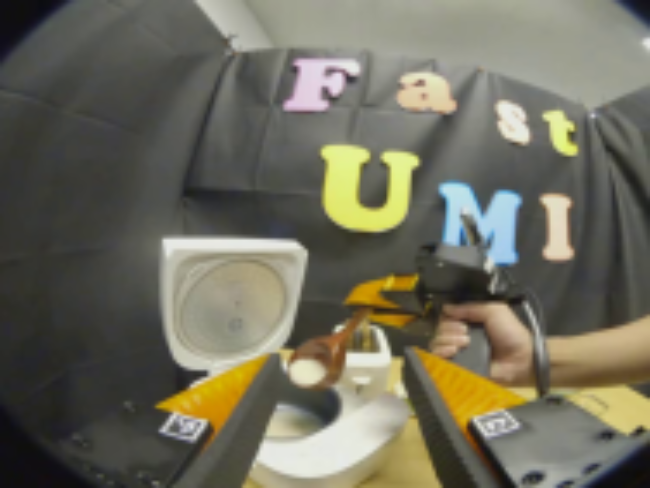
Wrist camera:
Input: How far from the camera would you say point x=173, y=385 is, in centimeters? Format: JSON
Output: {"result_cm": 81.0}
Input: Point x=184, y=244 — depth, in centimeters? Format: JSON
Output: {"result_cm": 31.2}
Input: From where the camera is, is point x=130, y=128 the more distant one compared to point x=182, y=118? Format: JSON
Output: {"result": false}
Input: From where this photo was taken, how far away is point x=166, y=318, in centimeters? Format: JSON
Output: {"result_cm": 31.7}
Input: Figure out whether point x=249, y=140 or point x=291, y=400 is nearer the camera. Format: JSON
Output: {"result": "point x=291, y=400"}
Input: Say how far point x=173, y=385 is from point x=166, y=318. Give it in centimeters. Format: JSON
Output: {"result_cm": 81.0}
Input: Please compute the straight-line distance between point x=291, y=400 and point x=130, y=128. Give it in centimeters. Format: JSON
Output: {"result_cm": 94.9}
